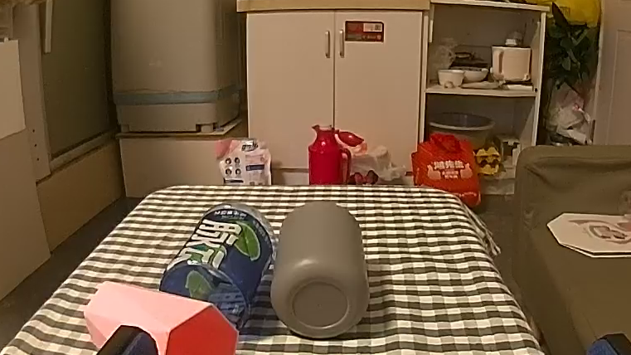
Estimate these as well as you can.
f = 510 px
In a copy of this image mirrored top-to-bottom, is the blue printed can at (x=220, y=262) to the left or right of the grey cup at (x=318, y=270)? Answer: Left.
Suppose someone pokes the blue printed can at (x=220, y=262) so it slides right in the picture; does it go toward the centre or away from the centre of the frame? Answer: Toward the centre.
